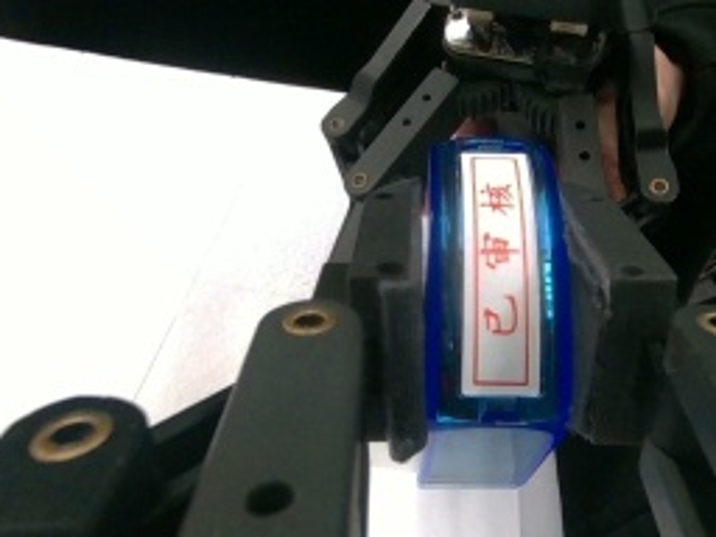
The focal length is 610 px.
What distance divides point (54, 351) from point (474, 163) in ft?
0.888

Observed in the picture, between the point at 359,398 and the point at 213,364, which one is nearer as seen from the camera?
the point at 359,398

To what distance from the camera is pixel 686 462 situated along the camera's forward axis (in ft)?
0.240

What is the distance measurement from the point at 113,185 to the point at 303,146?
131 mm

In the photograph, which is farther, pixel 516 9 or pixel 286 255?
pixel 286 255

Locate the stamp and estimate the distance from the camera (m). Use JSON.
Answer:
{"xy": [499, 292], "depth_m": 0.096}

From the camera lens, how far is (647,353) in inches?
3.20

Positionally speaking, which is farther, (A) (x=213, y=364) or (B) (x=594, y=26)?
(A) (x=213, y=364)

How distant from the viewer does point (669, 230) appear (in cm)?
39.5

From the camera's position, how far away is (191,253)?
37.2 centimetres

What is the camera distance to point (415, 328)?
3.44 inches

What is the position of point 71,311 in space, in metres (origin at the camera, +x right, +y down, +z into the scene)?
(-0.146, 0.023, 0.334)

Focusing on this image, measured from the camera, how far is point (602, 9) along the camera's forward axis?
16.5 cm

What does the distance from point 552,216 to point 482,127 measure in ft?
0.323

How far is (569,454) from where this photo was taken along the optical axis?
0.279 metres

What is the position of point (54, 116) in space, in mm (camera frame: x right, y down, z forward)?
(-215, -109, 471)

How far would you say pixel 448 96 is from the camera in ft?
0.606

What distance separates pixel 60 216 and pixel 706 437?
39.3 cm
